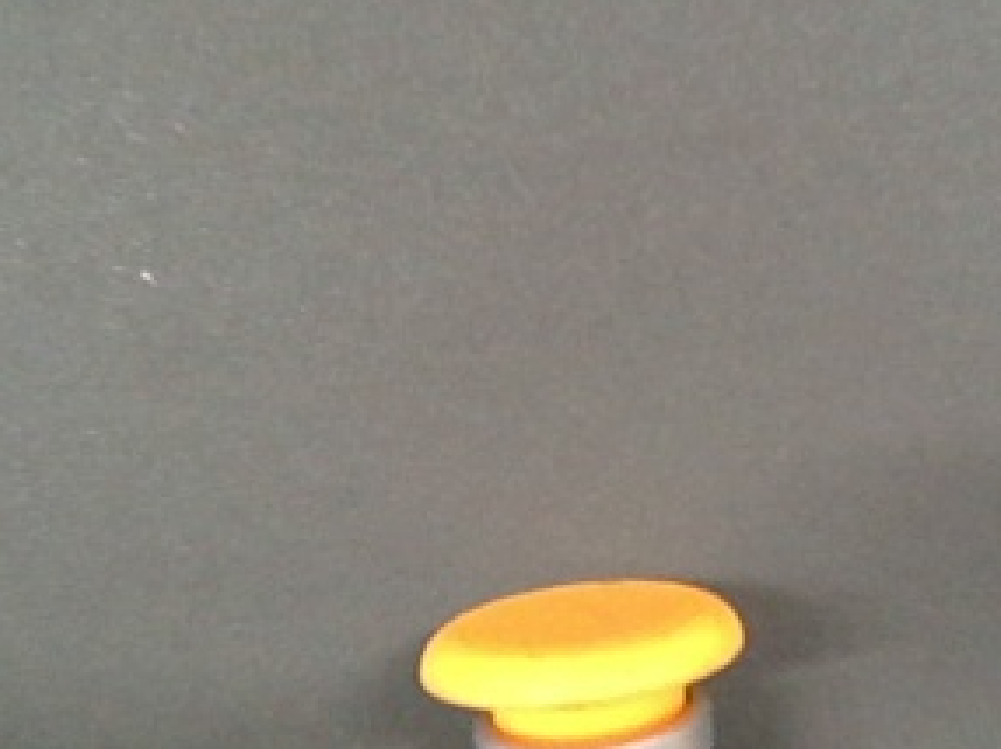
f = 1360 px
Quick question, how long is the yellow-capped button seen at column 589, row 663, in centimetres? around 3.7 cm
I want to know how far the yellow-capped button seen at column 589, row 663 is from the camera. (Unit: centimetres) around 15.6 cm
